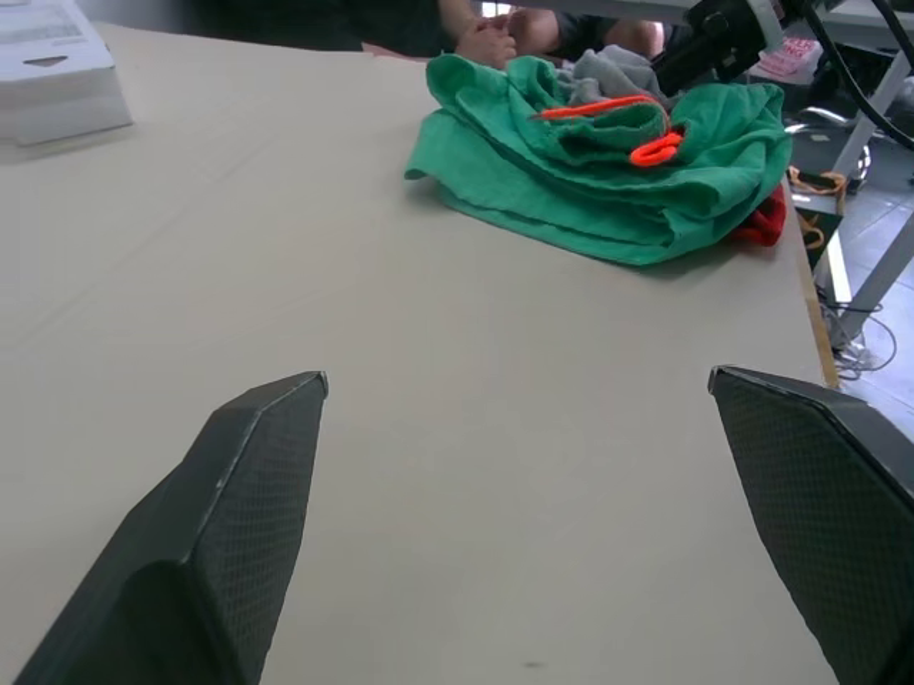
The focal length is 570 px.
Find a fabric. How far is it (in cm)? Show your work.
Location: (560, 184)
Endpoints: (418, 141), (777, 183)
Span in the image = √((777 − 418)² + (183 − 141)²) = 361 px
True span ≈ 23.5 cm
Distance from the camera = focal length × true span ÷ span in the image = 570 × 23.5 ÷ 361 = 37.1 cm
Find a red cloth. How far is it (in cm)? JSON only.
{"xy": [763, 227], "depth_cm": 34.6}
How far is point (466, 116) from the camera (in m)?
0.417
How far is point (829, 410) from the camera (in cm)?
7.1
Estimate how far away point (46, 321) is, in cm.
27.9
